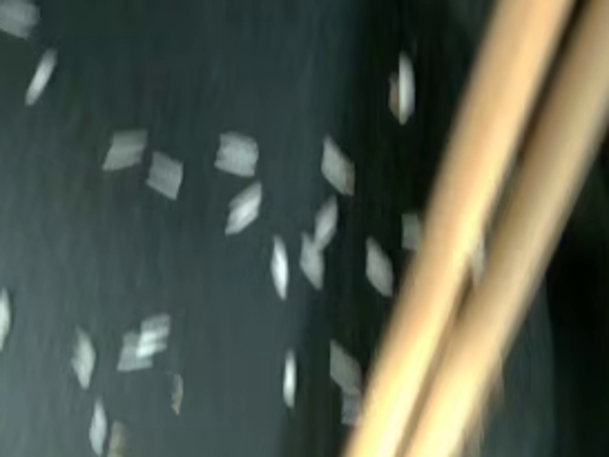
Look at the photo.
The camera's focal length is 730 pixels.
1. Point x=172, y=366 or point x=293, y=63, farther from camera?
Ranking point x=172, y=366 and point x=293, y=63 by depth, the farther comes out as point x=172, y=366.
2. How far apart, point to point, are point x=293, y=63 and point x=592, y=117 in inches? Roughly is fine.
Point x=293, y=63 and point x=592, y=117 are 2 inches apart.
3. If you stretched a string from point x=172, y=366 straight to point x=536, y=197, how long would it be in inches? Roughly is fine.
The real-world distance between point x=172, y=366 and point x=536, y=197 is approximately 3 inches.
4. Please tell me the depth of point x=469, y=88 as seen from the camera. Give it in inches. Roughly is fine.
The distance between the camera and point x=469, y=88 comes out to 5 inches.
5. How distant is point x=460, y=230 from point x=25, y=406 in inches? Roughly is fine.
The Euclidean distance from point x=25, y=406 to point x=460, y=230 measures 4 inches.
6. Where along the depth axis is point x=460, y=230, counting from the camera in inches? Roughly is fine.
Relative to the camera, point x=460, y=230 sits at a depth of 5 inches.
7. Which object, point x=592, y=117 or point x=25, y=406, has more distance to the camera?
Measured from the camera, the farther of point x=592, y=117 and point x=25, y=406 is point x=25, y=406.
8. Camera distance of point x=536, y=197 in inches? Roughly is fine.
From the viewpoint of this photo, point x=536, y=197 is 5 inches away.
